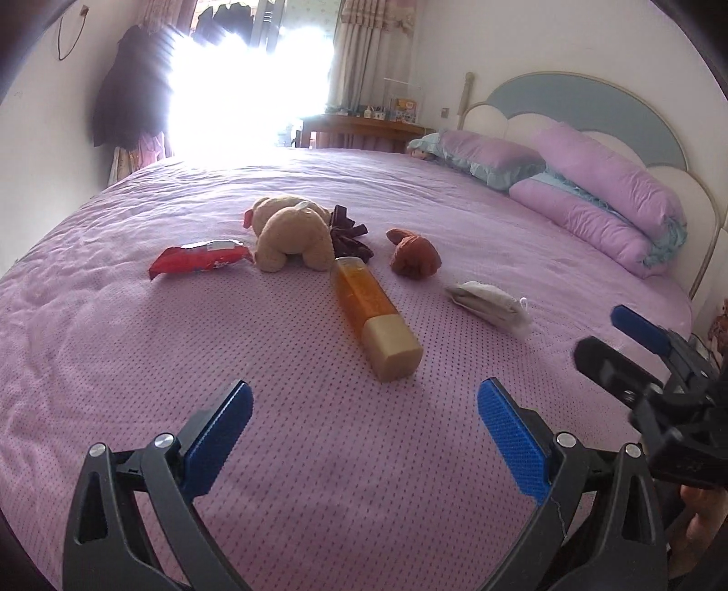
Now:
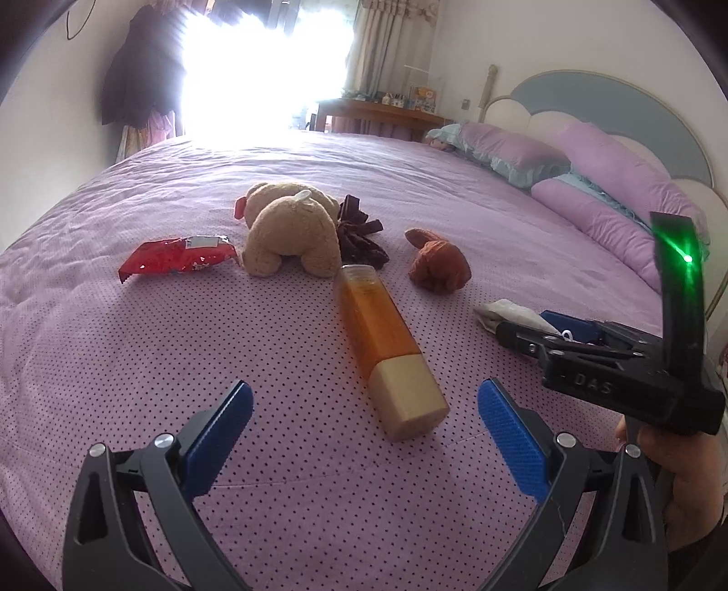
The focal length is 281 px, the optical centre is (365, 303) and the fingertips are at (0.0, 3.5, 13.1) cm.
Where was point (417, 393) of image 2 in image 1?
[396, 338]
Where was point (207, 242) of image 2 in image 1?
[225, 245]
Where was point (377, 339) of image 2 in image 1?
[365, 305]
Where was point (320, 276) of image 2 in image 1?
[319, 269]
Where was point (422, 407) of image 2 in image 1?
[401, 347]
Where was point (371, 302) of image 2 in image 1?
[360, 281]
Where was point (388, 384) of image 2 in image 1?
[374, 334]
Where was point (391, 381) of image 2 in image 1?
[376, 331]
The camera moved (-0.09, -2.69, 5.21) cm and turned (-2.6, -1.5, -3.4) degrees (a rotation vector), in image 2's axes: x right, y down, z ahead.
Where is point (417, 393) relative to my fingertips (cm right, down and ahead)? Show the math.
In image 1: (396, 338)
Lens distortion: small
With the camera's turn undone = (396, 338) rotated by (2.6, 1.5, 3.4) degrees = (402, 327)
Parallax in y = 327 − 393 = -66 px
Pixels from centre = 327 − 303 = 24 px
Depth = (focal length × move down − pixels from centre × move ahead) ÷ parallax = (281 × (-2.69) − 24 × 5.21) ÷ (-66) = (-755.89 − 125.04) ÷ (-66) = -880.93 ÷ (-66) = 13.3 cm
Right of the camera ≈ 2.6 cm
Down from the camera ≈ 4.5 cm
From the fingertips = (right, down, depth) − fingertips = (2.6, 4.5, 13.3) − (0.0, 3.5, 13.1) = (2.6, 1.0, 0.2) cm
Would the fingertips close on that exact spot? maybe
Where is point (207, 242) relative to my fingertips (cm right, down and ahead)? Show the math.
In image 1: (225, 245)
Lens distortion: too large to triangulate
Depth by eye ≈ 19.2 cm
Right of the camera ≈ -12.5 cm
Down from the camera ≈ -4.9 cm
From the fingertips = (right, down, depth) − fingertips = (-12.5, -4.9, 19.2) − (0.0, 3.5, 13.1) = (-12.5, -8.4, 6.1) cm
Would the fingertips close on that exact spot? no
